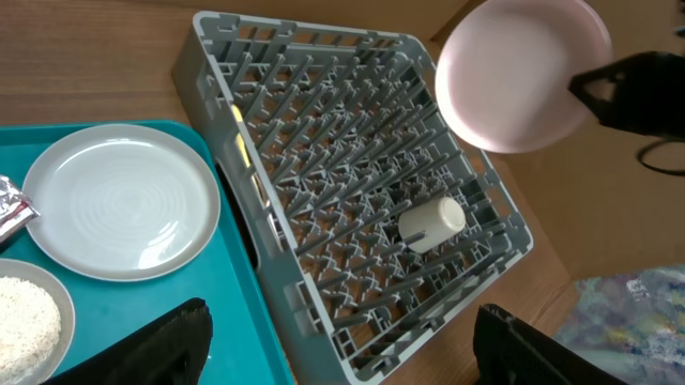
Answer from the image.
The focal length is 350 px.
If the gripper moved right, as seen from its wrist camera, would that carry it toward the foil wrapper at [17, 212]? no
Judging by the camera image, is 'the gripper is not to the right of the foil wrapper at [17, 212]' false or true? false
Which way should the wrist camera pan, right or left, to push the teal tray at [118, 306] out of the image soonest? right
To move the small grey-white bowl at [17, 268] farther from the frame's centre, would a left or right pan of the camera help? right
